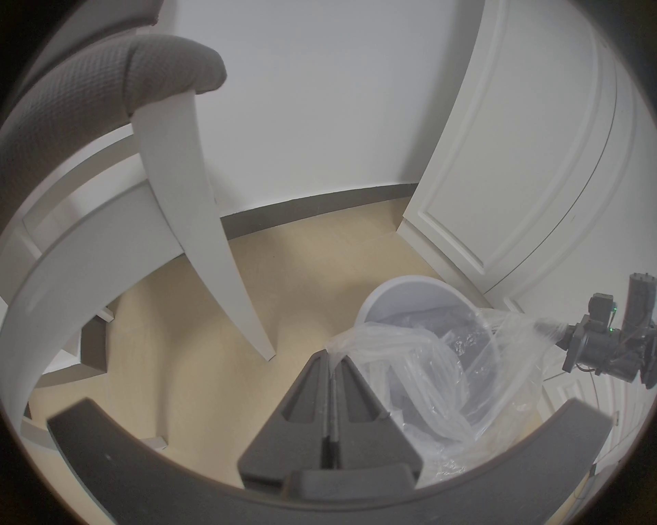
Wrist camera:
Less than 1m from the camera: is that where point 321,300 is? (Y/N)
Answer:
Y
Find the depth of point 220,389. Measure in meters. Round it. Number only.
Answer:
0.28
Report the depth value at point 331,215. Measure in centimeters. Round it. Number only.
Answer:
71
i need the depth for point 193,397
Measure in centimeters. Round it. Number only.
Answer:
25
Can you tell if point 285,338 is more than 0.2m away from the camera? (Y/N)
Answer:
Y
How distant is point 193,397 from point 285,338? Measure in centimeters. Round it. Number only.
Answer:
25
